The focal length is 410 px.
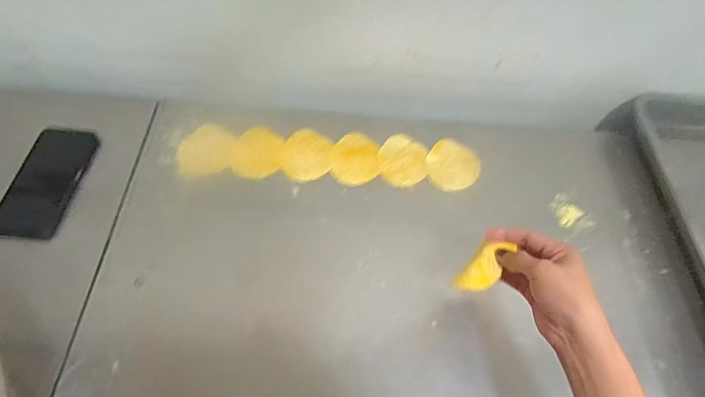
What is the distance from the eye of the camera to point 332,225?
549mm

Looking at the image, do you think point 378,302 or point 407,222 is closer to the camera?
point 378,302

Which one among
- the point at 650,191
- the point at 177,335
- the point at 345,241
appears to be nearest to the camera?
the point at 177,335

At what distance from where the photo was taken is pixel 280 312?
0.490 metres

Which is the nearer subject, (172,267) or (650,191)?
(172,267)

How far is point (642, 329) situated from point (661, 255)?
4.61 inches

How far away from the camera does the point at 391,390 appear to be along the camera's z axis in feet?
1.497

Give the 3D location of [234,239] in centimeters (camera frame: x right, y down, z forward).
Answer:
(-15.1, 5.2, 52.8)

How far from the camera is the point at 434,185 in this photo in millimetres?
592

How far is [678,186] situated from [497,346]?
1.089 ft

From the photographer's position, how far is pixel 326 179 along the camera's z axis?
58.6 cm

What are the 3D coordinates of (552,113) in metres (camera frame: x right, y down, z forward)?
(0.347, -0.148, 0.717)

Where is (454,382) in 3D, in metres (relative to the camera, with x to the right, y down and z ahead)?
(0.114, 0.207, 0.462)

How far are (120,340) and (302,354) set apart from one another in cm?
20.1

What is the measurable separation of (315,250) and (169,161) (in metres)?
0.246

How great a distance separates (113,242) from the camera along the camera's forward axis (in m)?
0.512

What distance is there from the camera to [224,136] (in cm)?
60.1

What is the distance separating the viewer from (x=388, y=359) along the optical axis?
18.54 inches

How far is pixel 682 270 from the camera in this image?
545mm

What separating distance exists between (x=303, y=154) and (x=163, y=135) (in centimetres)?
20.4

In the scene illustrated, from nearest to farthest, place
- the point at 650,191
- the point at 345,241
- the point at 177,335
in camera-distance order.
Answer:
1. the point at 177,335
2. the point at 345,241
3. the point at 650,191

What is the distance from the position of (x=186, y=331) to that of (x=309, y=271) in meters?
0.154
